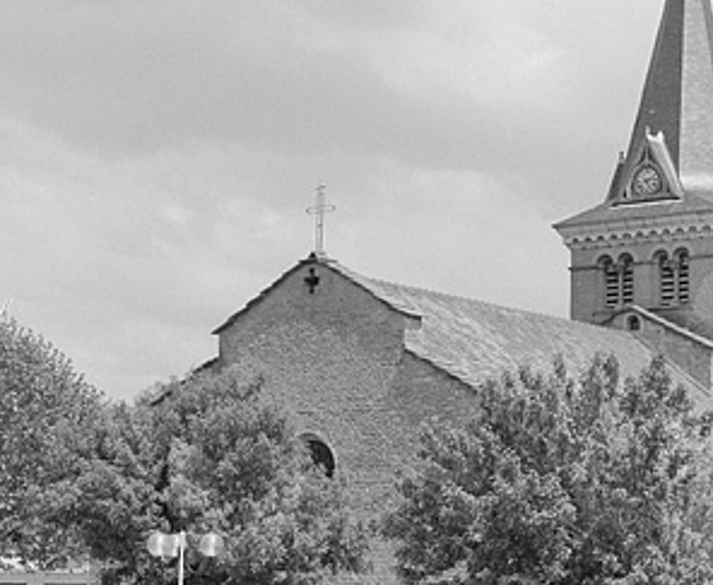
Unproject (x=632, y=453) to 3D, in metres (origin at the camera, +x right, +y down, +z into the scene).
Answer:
(5.73, 3.35, 39.29)

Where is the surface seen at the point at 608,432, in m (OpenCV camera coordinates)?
(5.29, 2.94, 39.83)

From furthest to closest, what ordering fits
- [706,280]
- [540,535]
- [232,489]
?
[706,280] > [232,489] > [540,535]

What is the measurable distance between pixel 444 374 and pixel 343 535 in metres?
5.58

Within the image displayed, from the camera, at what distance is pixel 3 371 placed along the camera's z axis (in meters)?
59.3

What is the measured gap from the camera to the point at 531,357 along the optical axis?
172 ft

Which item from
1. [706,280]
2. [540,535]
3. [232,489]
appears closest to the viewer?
[540,535]

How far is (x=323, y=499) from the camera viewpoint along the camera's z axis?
153 ft

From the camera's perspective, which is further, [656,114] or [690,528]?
[656,114]

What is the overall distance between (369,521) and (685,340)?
26.3m

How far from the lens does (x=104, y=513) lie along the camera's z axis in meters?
45.6

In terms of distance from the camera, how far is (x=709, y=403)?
214ft

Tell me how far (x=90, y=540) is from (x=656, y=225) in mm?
34919

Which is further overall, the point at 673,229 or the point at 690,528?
the point at 673,229

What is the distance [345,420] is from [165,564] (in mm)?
8342

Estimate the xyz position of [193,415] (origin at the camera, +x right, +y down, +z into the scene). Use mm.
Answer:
(-3999, 3034, 47346)

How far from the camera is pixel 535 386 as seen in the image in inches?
1601

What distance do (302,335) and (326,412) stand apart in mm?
2481

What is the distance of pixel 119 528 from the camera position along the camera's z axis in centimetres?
4565

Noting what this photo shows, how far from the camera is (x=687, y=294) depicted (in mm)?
73849

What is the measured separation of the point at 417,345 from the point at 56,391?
1461 centimetres

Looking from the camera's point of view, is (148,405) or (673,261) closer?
(148,405)

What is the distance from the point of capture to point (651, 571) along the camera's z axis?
37.9 metres
